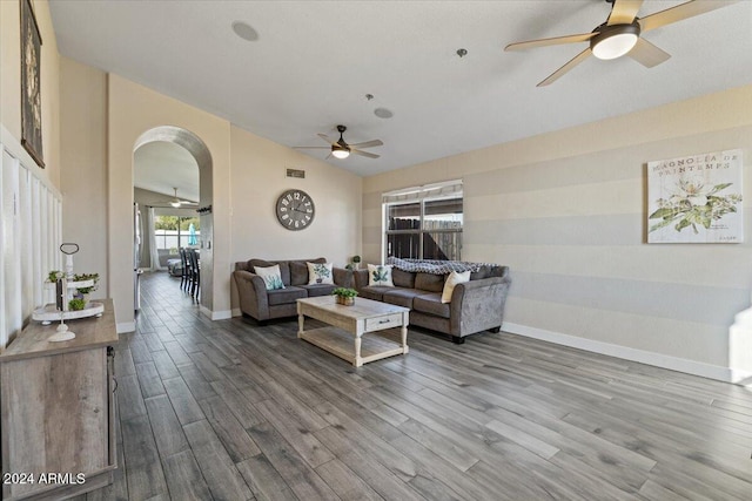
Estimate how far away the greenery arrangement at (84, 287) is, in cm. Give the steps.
Edge pixels: (72, 281), (98, 281)
Real size: about 18.6 cm
Apparent size = 98 - 72 = 26 px
Focal length: about 330 px
Distance = focal length * real size / apparent size = 330 * 18.6 / 26 = 236.1 cm
